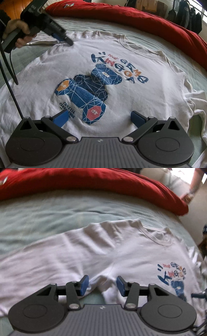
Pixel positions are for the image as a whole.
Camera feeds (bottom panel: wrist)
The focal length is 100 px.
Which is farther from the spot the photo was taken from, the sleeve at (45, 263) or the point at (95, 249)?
The point at (95, 249) is more distant.

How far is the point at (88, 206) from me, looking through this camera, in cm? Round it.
I'd say 28 cm.

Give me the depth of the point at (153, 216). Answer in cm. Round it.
Approximately 36 cm.

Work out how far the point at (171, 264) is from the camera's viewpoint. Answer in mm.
It's roughly 218 mm from the lens.

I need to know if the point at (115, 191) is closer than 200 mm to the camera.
No.

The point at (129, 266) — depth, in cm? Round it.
Estimated at 18 cm.

